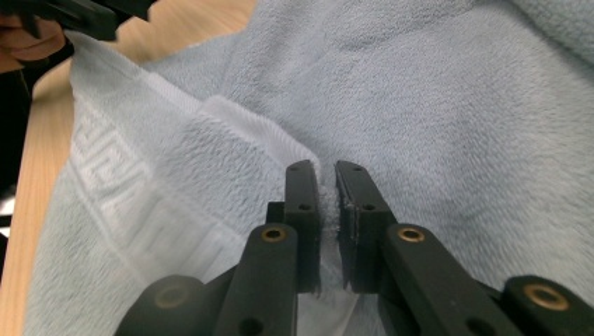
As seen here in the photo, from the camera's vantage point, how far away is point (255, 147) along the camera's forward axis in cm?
17.0

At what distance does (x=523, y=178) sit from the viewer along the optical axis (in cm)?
10.4

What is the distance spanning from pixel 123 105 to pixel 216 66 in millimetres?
77

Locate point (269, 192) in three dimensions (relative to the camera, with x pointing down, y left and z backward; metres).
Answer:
(0.012, 0.013, -0.149)

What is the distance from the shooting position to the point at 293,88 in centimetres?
19.9

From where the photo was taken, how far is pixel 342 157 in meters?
0.16

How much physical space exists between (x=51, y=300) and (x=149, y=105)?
0.14 metres

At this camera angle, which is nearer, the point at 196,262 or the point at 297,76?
the point at 196,262

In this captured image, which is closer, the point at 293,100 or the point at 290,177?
the point at 290,177

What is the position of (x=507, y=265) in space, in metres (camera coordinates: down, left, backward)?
(0.029, -0.062, -0.089)

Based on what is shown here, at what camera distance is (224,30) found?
0.29 m

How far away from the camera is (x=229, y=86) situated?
0.706 ft

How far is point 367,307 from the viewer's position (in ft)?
0.30

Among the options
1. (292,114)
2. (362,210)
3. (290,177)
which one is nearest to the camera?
(362,210)

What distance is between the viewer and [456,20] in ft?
0.62

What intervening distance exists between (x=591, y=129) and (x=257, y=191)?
0.448ft

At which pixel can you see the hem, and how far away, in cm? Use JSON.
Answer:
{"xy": [238, 122], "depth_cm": 18.8}

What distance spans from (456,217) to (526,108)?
0.07 meters
